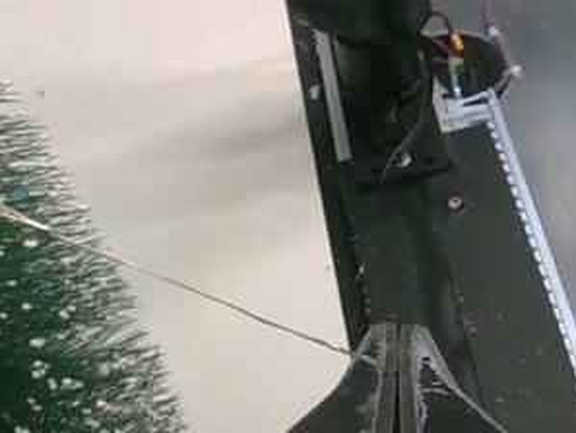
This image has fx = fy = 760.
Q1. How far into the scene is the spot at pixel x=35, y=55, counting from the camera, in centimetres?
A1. About 72.4 centimetres

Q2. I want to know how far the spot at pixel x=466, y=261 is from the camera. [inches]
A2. About 19.7 inches

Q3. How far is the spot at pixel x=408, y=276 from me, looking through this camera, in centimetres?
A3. About 50.5 centimetres

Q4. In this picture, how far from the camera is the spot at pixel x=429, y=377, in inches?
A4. About 4.3 inches

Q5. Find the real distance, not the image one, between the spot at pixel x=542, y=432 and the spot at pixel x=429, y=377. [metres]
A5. About 0.352 metres

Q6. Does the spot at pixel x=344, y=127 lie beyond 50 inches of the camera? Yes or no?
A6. No

